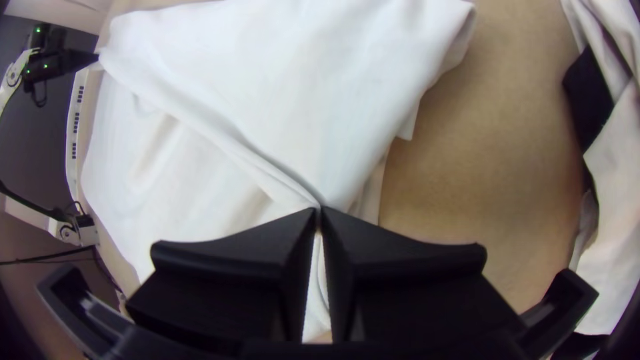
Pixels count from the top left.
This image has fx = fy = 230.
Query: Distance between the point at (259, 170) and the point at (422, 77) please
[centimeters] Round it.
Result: Approximately 11 cm.
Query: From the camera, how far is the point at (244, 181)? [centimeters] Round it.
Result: Approximately 16 cm.
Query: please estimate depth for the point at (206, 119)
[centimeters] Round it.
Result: Approximately 16 cm.
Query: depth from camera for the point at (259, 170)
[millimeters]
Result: Approximately 143 mm.
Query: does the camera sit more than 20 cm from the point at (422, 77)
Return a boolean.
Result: False
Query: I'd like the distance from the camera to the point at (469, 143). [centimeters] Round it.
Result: Approximately 11 cm.
